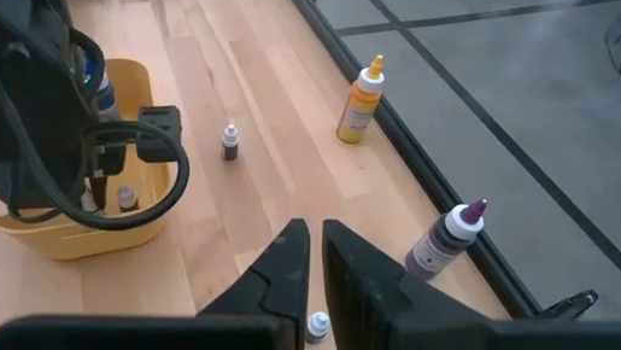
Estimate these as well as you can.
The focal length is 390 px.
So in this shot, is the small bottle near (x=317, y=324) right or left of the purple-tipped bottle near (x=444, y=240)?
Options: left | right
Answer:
left
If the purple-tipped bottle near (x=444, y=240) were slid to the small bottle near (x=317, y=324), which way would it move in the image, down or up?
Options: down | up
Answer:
down
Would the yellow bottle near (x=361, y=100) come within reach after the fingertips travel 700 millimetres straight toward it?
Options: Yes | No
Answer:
Yes
